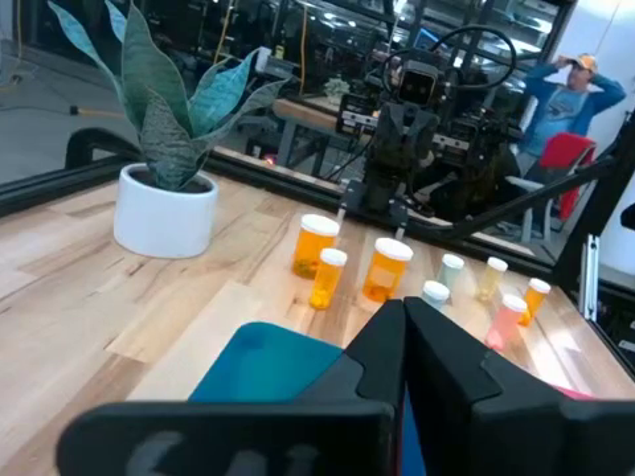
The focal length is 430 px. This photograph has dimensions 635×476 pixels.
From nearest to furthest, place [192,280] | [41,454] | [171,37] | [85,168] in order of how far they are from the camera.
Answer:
[41,454] < [192,280] < [85,168] < [171,37]

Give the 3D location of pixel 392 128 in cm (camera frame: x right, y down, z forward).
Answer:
(9.7, -14.0, 54.4)

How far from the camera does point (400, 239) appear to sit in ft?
2.382

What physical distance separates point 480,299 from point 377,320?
544mm

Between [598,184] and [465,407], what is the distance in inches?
30.17

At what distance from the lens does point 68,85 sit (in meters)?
4.706

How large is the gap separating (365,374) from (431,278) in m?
0.571

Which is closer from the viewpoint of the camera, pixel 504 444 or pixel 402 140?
pixel 504 444

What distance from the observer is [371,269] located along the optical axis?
1.634 feet

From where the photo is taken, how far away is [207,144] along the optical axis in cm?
44.3

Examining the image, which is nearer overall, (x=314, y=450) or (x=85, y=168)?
(x=314, y=450)

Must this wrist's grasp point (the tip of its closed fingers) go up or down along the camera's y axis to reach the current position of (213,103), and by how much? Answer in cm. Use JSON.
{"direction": "up", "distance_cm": 16.2}

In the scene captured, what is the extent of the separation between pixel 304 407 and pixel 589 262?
2.566 ft

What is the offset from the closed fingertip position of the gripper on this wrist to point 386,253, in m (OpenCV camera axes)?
(0.058, -0.003, 0.370)

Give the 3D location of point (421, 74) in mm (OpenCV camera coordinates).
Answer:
(136, -214, 550)

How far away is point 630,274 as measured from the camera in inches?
152.41

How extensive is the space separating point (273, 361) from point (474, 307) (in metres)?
0.360

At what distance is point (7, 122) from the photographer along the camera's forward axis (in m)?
3.247

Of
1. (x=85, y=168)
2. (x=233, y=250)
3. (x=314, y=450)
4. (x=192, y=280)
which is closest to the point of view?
(x=314, y=450)

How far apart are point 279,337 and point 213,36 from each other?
492.1cm

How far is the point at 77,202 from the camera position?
52.6 centimetres

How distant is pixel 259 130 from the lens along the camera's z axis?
10.267ft

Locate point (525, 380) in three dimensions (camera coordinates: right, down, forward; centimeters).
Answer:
(3.1, 2.1, 6.0)

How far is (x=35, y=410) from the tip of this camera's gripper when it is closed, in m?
0.262

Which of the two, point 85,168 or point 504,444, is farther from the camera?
point 85,168

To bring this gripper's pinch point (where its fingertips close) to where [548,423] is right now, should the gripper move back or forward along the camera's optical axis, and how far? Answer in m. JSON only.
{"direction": "back", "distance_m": 0.073}

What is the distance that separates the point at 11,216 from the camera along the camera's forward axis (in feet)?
1.516
